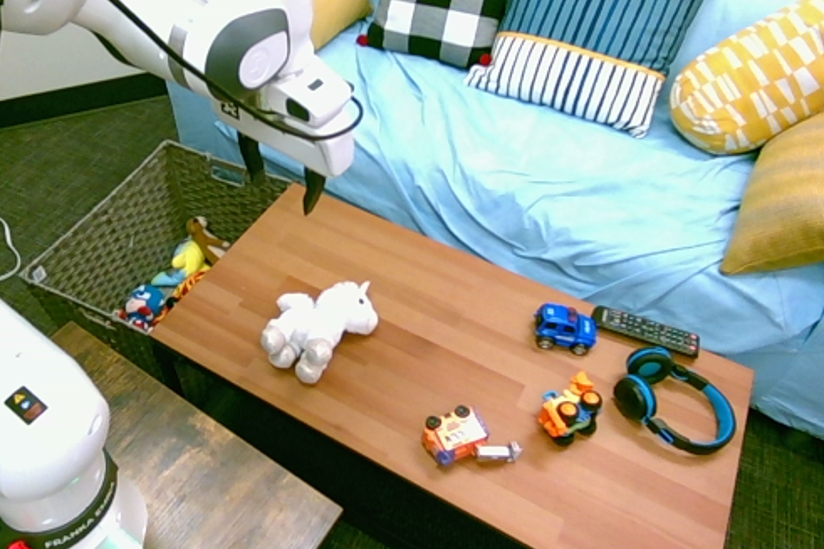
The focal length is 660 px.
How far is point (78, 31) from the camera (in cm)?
42.1
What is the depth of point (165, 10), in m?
0.62
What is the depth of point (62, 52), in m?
0.43
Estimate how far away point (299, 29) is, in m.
0.67
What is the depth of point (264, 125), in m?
0.80
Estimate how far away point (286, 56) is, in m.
0.65
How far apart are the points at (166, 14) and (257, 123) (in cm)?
20.8
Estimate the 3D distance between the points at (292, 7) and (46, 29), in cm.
30.1
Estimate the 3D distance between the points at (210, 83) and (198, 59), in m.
0.02
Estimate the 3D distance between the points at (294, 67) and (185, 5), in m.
0.13
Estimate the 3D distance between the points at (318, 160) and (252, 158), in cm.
13.4
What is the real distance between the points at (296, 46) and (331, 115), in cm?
8.2
